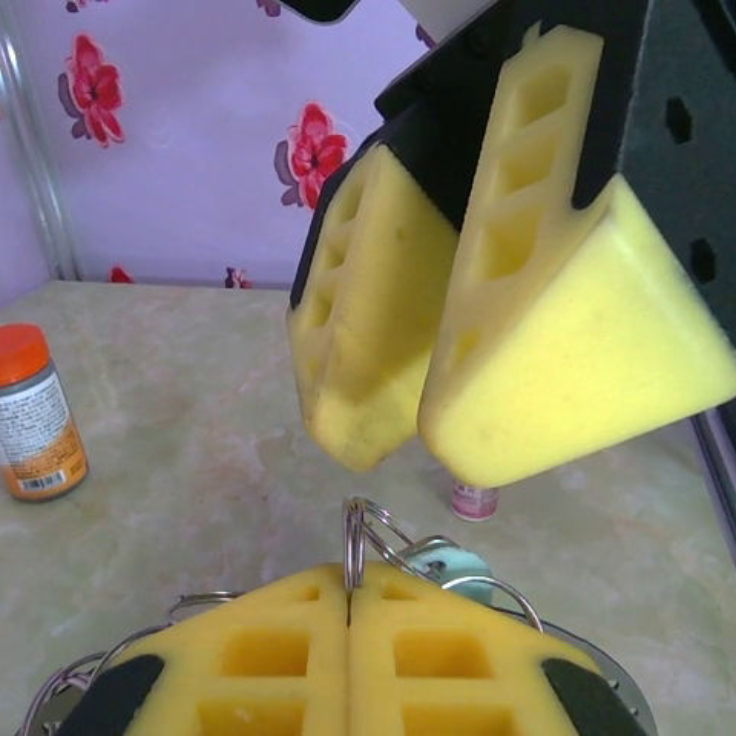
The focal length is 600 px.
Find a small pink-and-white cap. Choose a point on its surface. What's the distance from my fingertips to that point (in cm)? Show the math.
Where the fingertips would meet: at (348, 556), depth ≈ 9.5 cm
Small pink-and-white cap: at (474, 500), depth ≈ 35.3 cm
Forward = object depth - fingertip depth = 35.3 - 9.5 = 25.8 cm
Right of the fingertips ≈ 7.7 cm
Down from the fingertips ≈ 4.8 cm
Distance = √(forward² + right² + down²) = √(25.8² + 7.7² + 4.8²) = 27.3 cm
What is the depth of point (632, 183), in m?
0.07
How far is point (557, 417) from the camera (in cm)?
7.8
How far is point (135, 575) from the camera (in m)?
0.34
